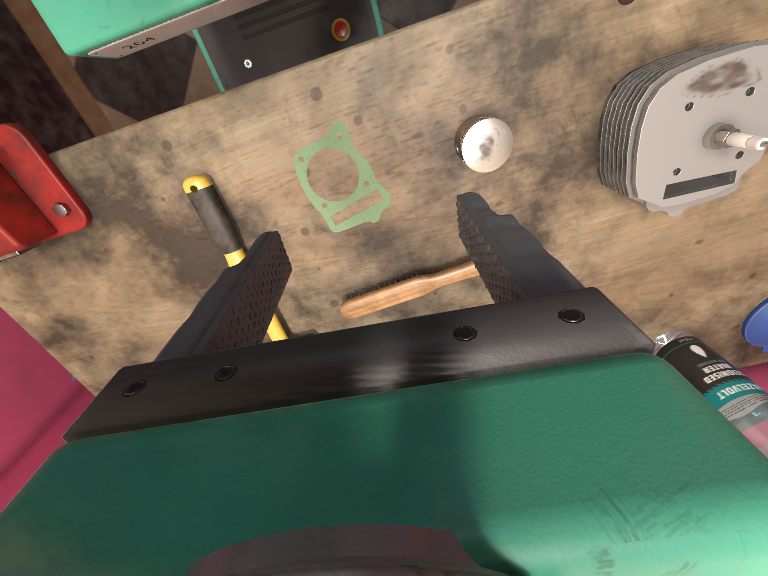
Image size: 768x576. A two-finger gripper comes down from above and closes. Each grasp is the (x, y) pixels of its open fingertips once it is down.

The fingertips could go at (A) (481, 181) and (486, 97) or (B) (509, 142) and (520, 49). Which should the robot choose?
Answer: A

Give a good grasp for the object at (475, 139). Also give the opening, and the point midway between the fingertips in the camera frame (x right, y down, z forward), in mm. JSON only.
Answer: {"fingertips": [[461, 172], [500, 109]], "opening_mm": 77, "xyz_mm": [111, -168, 401]}

